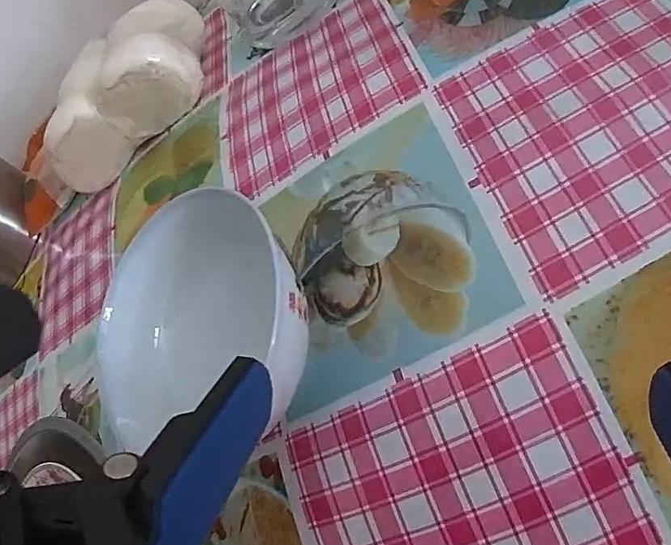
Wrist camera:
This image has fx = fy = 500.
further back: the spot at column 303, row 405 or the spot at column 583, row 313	the spot at column 303, row 405
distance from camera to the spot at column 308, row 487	19.4 centimetres
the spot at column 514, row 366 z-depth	16.4 centimetres
